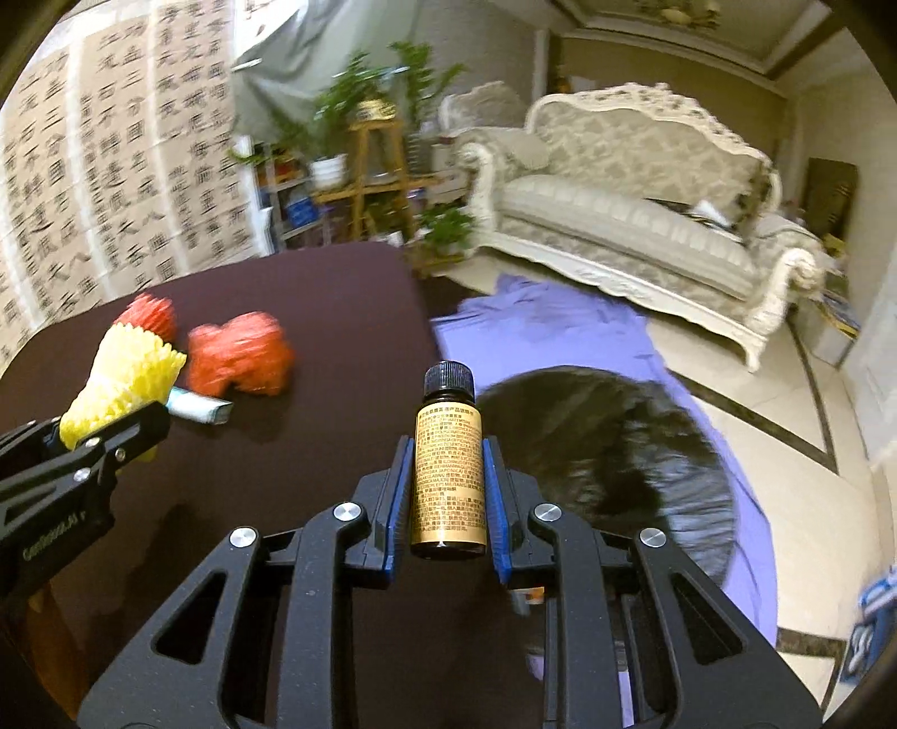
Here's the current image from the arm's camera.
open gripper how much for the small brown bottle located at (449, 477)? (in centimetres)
2.2cm

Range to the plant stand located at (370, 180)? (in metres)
1.257m

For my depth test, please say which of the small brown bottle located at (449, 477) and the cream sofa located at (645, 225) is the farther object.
the cream sofa

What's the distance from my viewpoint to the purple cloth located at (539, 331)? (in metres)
1.291m

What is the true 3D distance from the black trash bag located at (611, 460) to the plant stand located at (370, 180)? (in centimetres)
135.5cm

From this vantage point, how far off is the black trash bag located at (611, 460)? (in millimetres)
335mm

